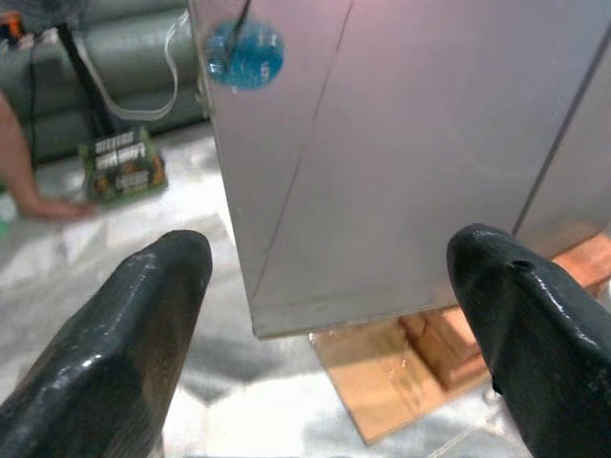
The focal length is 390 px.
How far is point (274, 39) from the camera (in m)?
0.321
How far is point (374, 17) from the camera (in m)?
0.333
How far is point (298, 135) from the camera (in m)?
0.382
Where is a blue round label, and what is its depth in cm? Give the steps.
Location: (243, 54)
Edge pixels: (206, 54), (283, 54)
Apparent size = 283 − 206 = 77 px
Real size ≈ 6.4 cm
Distance from the camera = focal length × real size / apparent size = 390 × 6.4 / 77 = 32.4 cm
